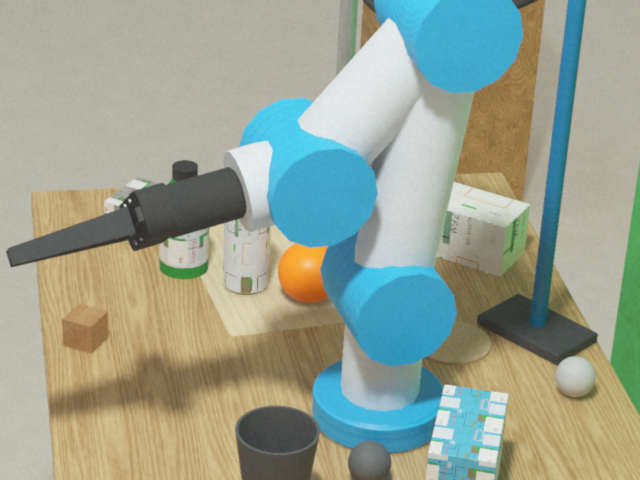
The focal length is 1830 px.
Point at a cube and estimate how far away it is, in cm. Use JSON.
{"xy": [85, 328], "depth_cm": 196.5}
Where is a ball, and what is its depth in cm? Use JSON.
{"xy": [369, 461], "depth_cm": 177.3}
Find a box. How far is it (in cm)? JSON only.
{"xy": [483, 230], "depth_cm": 214.8}
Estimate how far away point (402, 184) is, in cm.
173.1
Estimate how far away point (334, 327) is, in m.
2.049
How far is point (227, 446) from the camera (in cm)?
184.3
